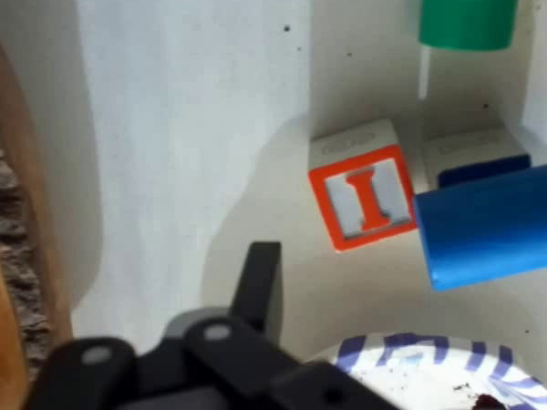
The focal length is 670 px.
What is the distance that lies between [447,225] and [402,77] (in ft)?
0.199

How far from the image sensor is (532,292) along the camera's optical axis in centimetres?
24.9

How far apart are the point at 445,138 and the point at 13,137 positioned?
134 mm

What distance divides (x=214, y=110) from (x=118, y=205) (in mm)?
51

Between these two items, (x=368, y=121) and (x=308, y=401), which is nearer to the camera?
(x=308, y=401)

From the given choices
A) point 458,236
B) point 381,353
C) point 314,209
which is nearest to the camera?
point 458,236

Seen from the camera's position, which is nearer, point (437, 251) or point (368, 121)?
point (437, 251)

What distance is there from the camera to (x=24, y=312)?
0.201m

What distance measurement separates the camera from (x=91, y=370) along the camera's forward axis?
10.8 centimetres

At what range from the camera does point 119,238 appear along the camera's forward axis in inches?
9.85

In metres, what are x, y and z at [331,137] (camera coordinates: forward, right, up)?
(0.224, 0.020, 0.023)

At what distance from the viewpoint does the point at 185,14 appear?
0.216m

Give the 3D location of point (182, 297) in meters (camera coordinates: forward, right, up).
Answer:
(0.259, -0.034, -0.035)

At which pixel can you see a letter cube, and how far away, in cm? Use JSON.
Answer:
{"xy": [473, 147], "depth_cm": 21.0}

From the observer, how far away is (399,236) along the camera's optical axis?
0.244 meters

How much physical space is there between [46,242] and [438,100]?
131 millimetres

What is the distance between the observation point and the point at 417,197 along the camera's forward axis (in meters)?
0.190

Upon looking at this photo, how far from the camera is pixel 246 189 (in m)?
0.240
